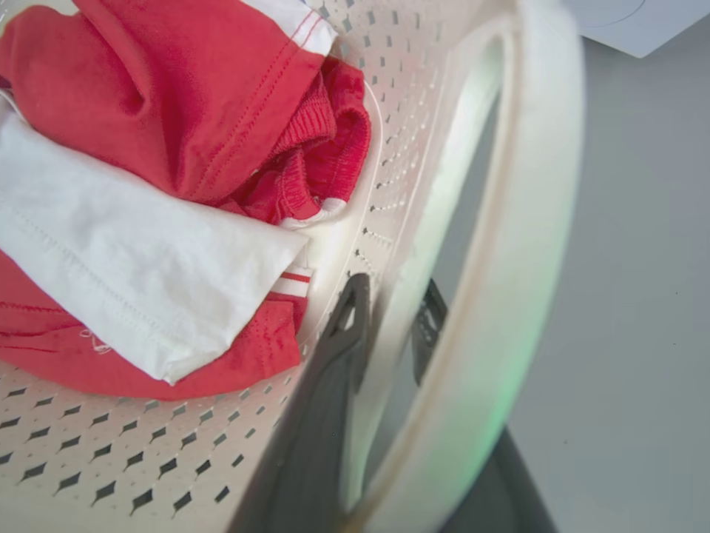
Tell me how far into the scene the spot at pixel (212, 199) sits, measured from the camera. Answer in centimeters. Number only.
18.5
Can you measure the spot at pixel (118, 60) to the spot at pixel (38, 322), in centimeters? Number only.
12.7
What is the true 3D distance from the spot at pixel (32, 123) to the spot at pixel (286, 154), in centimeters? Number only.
11.2
